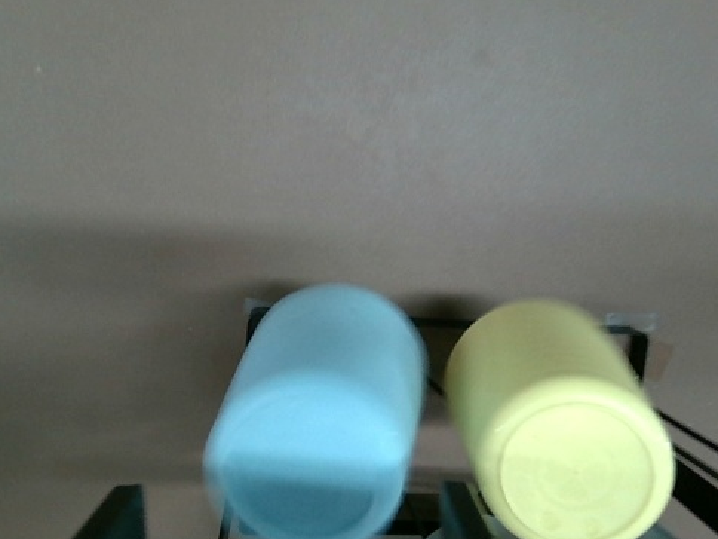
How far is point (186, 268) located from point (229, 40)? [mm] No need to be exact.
About 119 mm, straight-line.
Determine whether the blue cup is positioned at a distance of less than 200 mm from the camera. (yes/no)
Yes
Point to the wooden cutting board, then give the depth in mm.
I can't see the wooden cutting board here.
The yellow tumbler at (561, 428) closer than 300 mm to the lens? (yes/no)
Yes
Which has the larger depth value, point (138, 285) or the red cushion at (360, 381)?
I can't tell, because I don't see any red cushion.
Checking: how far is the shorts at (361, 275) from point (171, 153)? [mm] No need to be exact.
I can't spot any shorts.
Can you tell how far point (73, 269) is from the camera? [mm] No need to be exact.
298 mm or so.
